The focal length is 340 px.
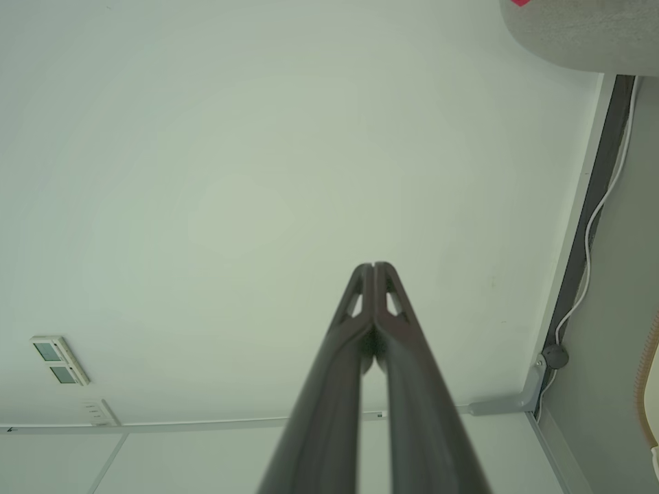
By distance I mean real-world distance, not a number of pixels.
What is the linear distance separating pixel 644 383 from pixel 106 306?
0.959m

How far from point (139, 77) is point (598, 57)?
60.6 cm

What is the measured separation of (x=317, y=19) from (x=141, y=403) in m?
0.987

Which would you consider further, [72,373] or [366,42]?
[72,373]

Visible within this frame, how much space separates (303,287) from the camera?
0.730 metres

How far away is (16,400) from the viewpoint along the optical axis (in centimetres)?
95.3

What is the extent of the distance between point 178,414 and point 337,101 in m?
0.894

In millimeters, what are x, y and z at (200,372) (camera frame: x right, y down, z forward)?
(-311, 307, 861)

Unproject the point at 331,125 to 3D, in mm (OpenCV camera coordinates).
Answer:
(5, -204, 570)

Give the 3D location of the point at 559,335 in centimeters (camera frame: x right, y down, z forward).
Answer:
(54.4, 21.1, 74.5)

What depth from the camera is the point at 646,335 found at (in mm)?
504

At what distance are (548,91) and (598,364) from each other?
0.541m

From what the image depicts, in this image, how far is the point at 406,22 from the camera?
1.610ft

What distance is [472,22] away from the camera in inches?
19.04

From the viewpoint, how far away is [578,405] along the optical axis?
2.292 ft

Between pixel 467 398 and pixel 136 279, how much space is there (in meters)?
0.852

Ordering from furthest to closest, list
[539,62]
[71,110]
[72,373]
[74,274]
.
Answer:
1. [72,373]
2. [74,274]
3. [71,110]
4. [539,62]

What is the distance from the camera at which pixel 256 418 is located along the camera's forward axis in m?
0.939

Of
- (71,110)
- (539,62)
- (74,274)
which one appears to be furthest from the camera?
(74,274)

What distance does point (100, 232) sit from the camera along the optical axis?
0.690 m

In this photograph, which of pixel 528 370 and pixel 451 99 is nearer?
pixel 451 99

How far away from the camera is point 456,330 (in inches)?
30.29

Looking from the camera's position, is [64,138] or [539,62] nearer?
[539,62]
